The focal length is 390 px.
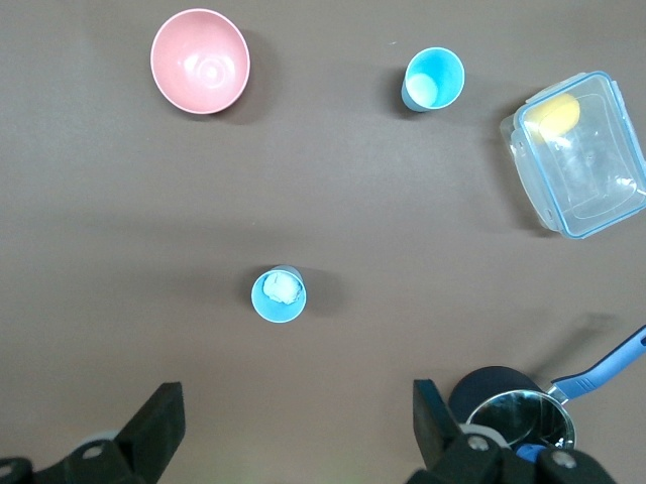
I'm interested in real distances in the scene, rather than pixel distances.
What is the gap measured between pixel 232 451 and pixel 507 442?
450 millimetres

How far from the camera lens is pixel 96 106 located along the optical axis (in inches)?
22.98

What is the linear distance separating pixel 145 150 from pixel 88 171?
9.8 cm

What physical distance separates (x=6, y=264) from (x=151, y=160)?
0.298 m

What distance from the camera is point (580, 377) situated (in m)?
0.553

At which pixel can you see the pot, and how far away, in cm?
[520, 415], 58.7 cm

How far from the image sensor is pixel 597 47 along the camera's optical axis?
1.842 ft

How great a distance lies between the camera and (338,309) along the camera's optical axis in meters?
0.629

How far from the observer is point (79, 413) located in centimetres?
66.5

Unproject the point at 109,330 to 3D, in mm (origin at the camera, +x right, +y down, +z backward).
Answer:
(-357, 143, -640)

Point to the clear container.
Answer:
(590, 166)

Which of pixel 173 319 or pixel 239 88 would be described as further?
pixel 173 319

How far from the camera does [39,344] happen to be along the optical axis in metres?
0.645

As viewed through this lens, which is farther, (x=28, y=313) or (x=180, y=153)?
(x=28, y=313)

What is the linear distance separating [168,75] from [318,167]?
251 mm

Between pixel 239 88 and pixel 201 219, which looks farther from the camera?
pixel 201 219

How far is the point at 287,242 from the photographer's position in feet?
2.013

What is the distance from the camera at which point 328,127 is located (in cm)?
58.5

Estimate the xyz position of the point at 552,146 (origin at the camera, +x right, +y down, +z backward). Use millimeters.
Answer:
(314, -134, -536)
